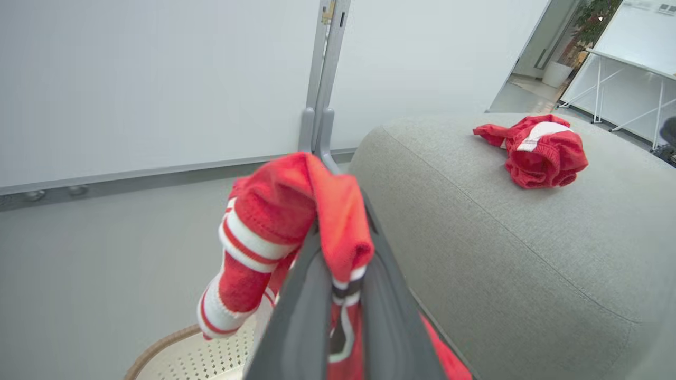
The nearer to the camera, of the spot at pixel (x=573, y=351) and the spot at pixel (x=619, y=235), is the spot at pixel (x=573, y=351).
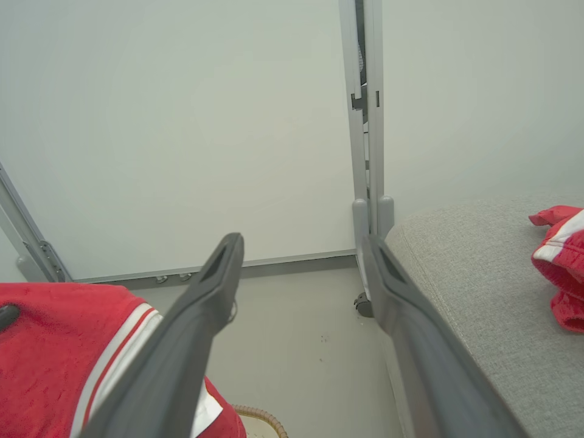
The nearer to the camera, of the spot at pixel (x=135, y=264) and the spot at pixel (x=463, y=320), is the spot at pixel (x=463, y=320).
